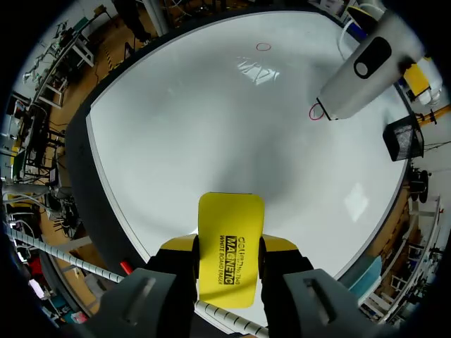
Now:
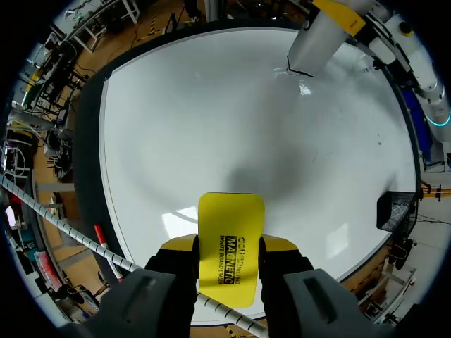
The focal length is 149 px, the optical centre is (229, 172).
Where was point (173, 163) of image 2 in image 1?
[184, 162]
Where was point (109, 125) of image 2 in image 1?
[104, 153]
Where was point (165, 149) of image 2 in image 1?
[171, 152]
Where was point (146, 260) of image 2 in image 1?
hidden
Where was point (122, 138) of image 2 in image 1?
[122, 159]
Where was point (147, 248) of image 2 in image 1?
hidden
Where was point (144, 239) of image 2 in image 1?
hidden
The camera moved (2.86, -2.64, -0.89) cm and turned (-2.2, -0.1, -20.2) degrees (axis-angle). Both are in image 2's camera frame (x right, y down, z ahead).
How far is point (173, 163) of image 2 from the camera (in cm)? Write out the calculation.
Match in image 1: (184, 162)
Lens distortion: small
Corrected for the turn = (184, 162) rotated by (2.2, 0.1, 20.2) degrees = (191, 141)
Disparity in y = 141 - 163 = -22 px
Pixels from centre = 141 - 172 = -31 px
Depth = (focal length * move down - pixels from centre * move ahead) / disparity = (149 * (-2.64) - (-31) * (-0.89)) / (-22) = (-393.36 - 27.59) / (-22) = -420.95 / (-22) = 19.1 cm
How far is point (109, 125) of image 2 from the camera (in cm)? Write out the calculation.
Match in image 1: (104, 153)
Lens distortion: too large to triangulate
Depth by eye: about 19.8 cm
